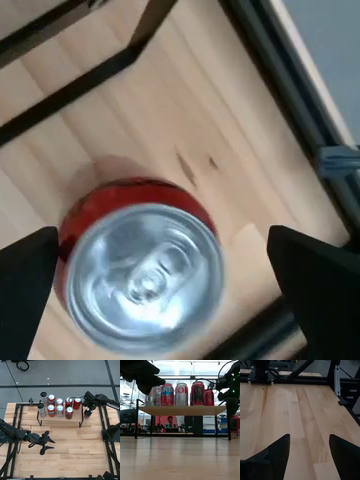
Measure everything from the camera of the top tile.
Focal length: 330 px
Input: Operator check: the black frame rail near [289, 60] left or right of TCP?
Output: right
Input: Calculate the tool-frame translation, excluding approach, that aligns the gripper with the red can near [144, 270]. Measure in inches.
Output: left 0.3 inches, down 0.4 inches
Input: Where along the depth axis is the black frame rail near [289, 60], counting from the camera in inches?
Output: 8.6 inches
